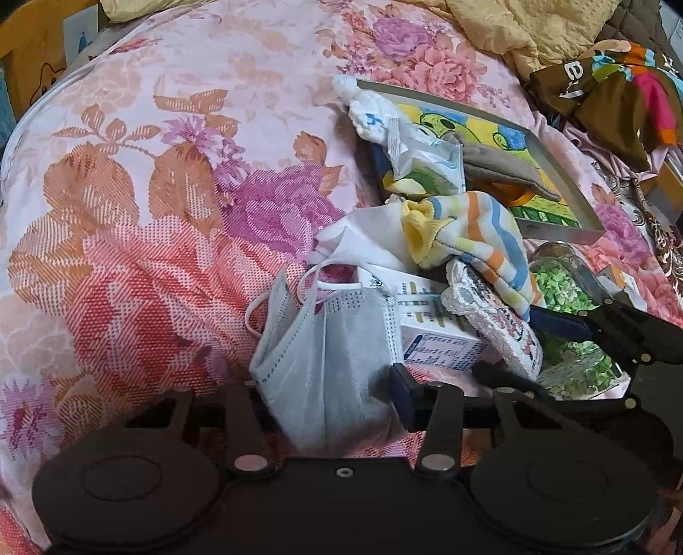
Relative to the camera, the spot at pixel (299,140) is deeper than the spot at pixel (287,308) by 86 millimetres.
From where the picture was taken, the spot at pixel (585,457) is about 50 millimetres away.
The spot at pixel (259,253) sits 181 millimetres from the camera.
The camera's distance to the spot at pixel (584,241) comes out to 357 millimetres.
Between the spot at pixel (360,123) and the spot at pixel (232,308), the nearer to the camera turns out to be the spot at pixel (232,308).
